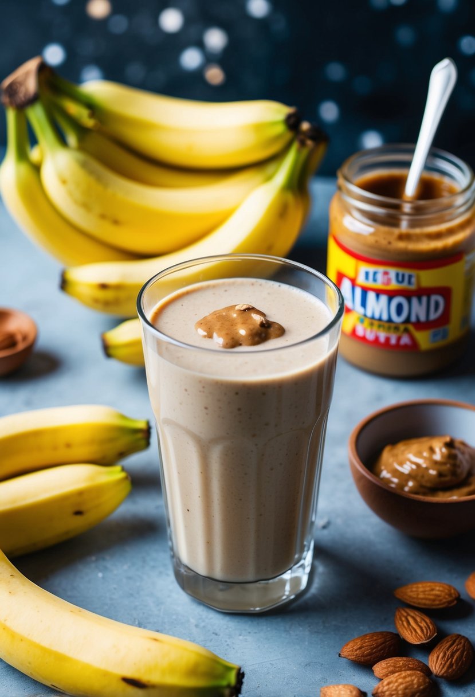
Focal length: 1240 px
**Question:** How far away does the spot at pixel (x=239, y=477) sit from the point where this was shot, in m? No need to be exact. Digits only.
**Answer:** 0.50

**Question:** Less than 0.9 m between the lens and the scattered almond at (x=428, y=594)? Answer yes or no.
**Answer:** yes

**Question:** How far away from the viewer does the glass rim at (x=236, y=257) sit, in m? No need to be exact. Digits only.
**Answer:** 0.52

**Question:** Need depth of the yellow banana at (x=235, y=234) from the camera. I need it in m. No need to be exact. Digits only.
**Answer:** 0.67

**Question:** Of the spoon in jar at (x=430, y=120) and the tall drinking glass at (x=241, y=422), which sits deeper in the scene?
**Answer:** spoon in jar

**Question:** If you measured straight from the spoon in jar at (x=430, y=120) to the tall drinking glass at (x=241, y=422) with a ruler, what would you get, in m? No need to be exact. Digits only.
**Answer:** 0.22

